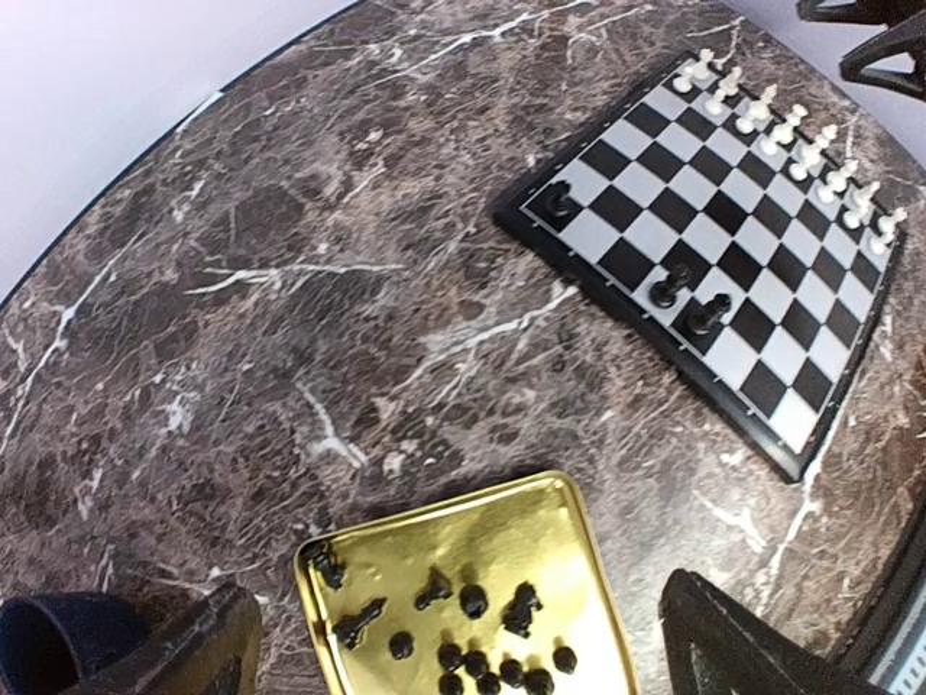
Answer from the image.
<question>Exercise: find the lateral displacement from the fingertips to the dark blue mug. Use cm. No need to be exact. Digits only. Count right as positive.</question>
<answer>-25</answer>
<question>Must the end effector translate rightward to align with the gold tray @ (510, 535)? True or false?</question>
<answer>true</answer>
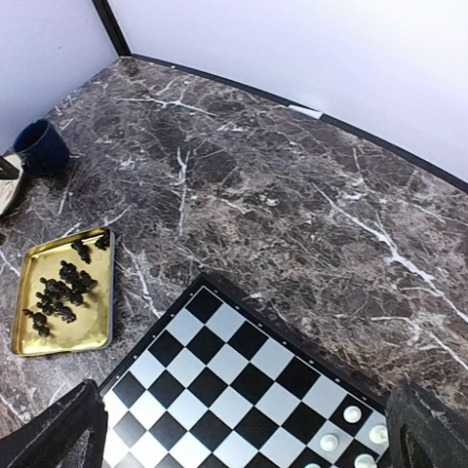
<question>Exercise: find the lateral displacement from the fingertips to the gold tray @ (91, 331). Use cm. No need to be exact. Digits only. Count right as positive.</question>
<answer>-20</answer>
